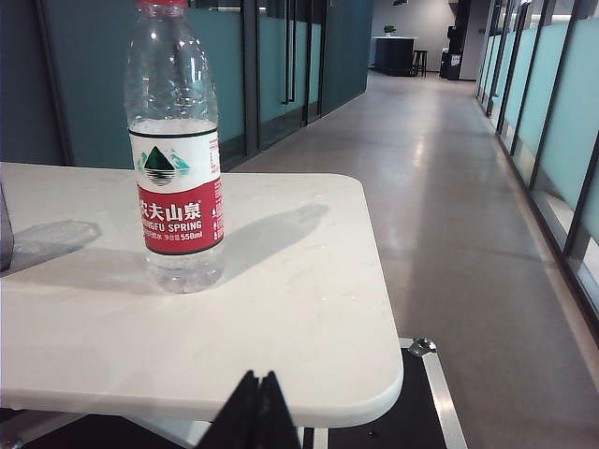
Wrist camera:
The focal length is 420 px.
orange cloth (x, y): Orange cloth not visible
